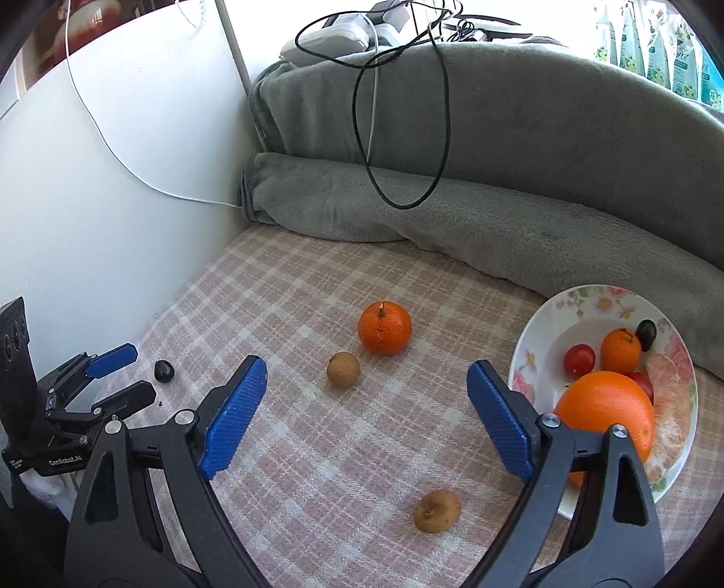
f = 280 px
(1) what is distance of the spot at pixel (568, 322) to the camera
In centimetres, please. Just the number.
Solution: 16.7
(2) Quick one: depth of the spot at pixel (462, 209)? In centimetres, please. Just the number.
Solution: 21.6
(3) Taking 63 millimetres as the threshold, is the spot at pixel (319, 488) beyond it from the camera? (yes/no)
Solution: Yes
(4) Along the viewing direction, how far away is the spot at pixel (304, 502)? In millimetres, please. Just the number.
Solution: 141
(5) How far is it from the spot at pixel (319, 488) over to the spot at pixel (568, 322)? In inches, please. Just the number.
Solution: 8.4
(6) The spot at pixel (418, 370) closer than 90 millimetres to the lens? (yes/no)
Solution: No
